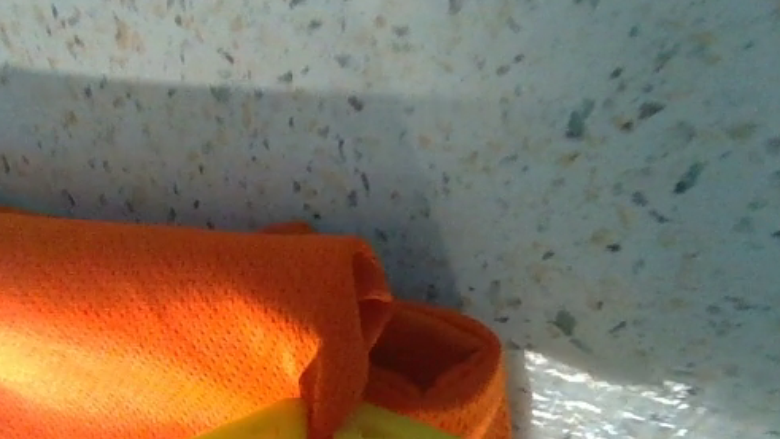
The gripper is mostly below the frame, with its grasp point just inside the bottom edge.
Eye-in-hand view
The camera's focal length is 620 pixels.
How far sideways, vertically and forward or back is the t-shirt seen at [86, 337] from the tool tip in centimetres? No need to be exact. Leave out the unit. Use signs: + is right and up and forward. (-4, 0, 2)
